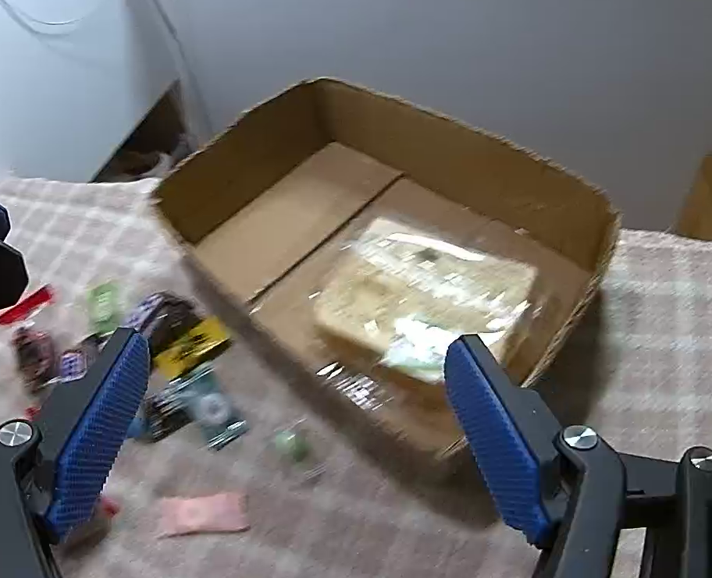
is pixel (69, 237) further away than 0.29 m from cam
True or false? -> true
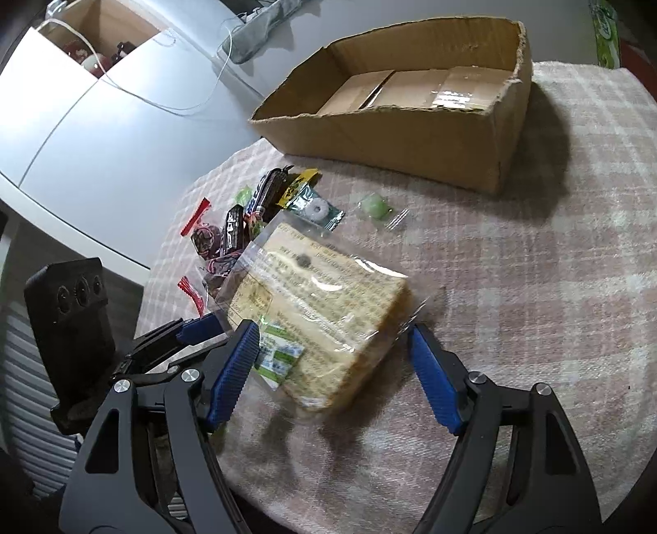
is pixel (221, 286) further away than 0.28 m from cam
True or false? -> false
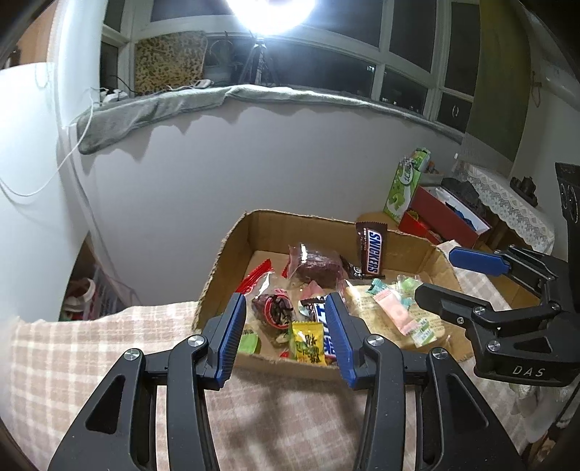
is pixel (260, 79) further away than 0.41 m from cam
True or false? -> true
